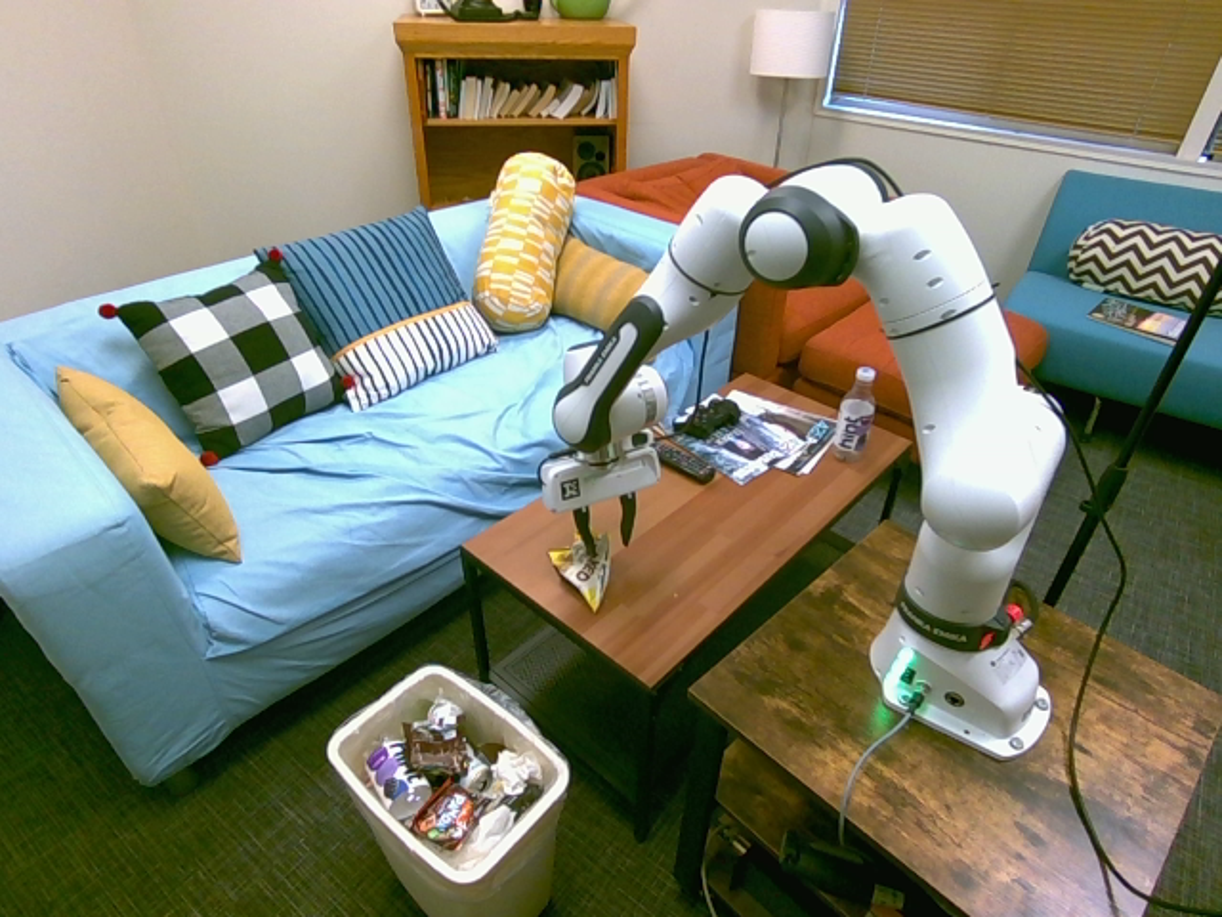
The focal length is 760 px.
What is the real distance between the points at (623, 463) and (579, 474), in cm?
7.8
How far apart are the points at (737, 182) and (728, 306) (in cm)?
14.8
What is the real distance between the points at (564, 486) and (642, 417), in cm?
19.0
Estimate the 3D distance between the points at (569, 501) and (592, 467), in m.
0.07
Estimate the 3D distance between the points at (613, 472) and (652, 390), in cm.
18.9
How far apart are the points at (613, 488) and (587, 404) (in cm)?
24.6
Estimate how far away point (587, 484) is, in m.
1.20
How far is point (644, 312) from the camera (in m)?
0.93
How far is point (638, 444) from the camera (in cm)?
120.5
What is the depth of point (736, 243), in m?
0.86
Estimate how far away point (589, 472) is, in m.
1.20
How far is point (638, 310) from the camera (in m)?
0.93
